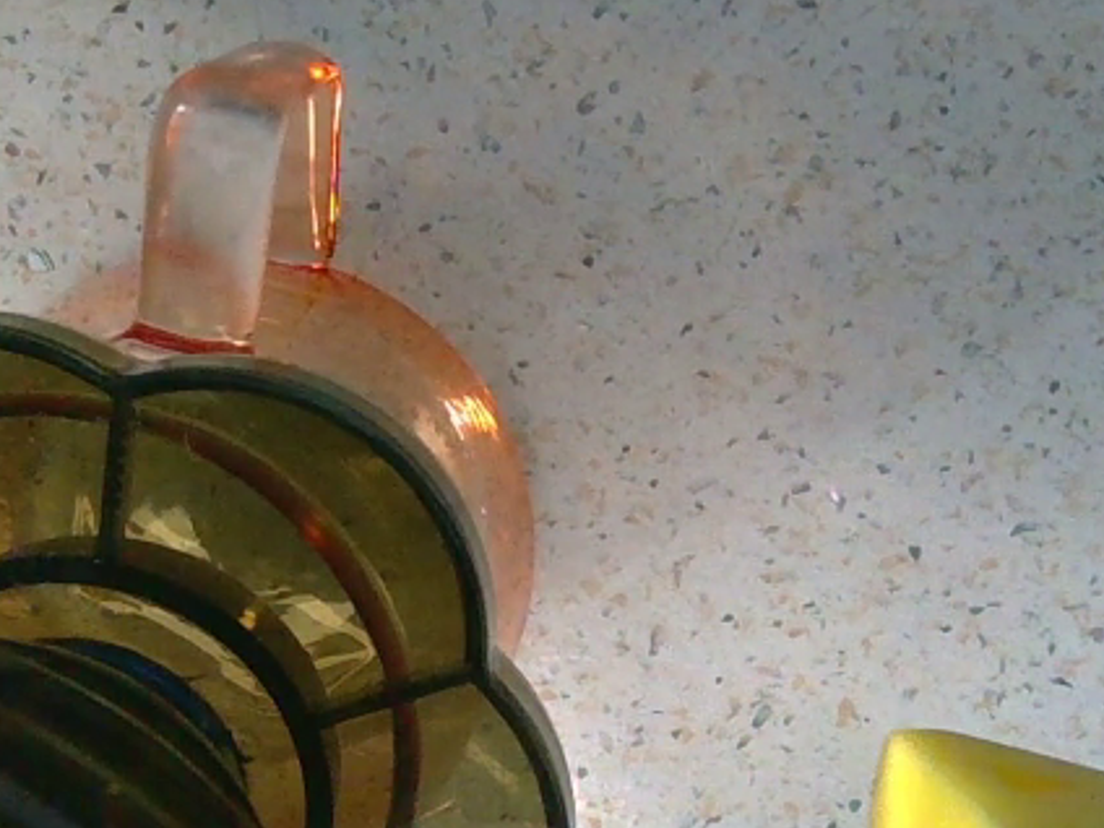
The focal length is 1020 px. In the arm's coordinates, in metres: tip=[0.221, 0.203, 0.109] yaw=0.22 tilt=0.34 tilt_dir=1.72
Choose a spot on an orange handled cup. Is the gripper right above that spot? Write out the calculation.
Orange handled cup: at (446, 423)
Where the gripper would land: (514, 752)
Offset right in the image ≈ -0.010 m
Offset up in the image ≈ 0.022 m
Image right, in the arm's axes = (cos(yaw), sin(yaw)) = (cos(0.22), sin(0.22)) = (0.976, 0.218)
Image up, in the arm's axes = (-sin(yaw), cos(yaw)) = (-0.218, 0.976)
Move = offset right × image right + offset up × image up = -0.010 × (0.976, 0.218) + 0.022 × (-0.218, 0.976) = (-0.015, 0.019) m
Goal = tip + move = (0.221, 0.203) + (-0.015, 0.019) = (0.206, 0.222) m
Length of the move = √((-0.015)² + 0.019²) = 0.024 m
Lined up (within 0.02 m)? 0.024 ≥ 0.02, so no
